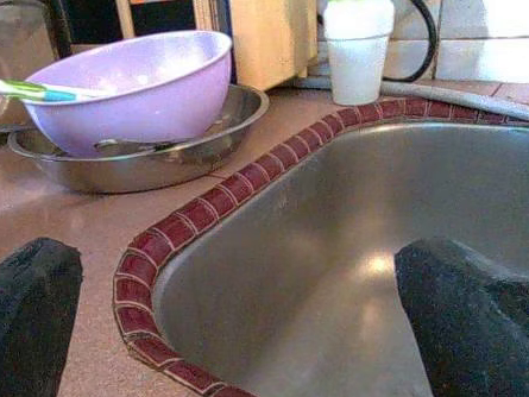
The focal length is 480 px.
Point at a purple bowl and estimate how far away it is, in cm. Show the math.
Pixel: (159, 92)
Edge pixels: (30, 113), (230, 75)
Apparent span = √((230 - 30)² + (113 - 75)²) = 204 px
True span ≈ 12.5 cm
Distance = focal length · true span / apparent span = 480 · 12.5 / 204 = 29.4 cm
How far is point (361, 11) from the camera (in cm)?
35.9
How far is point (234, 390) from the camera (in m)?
0.153
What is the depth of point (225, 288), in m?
0.285
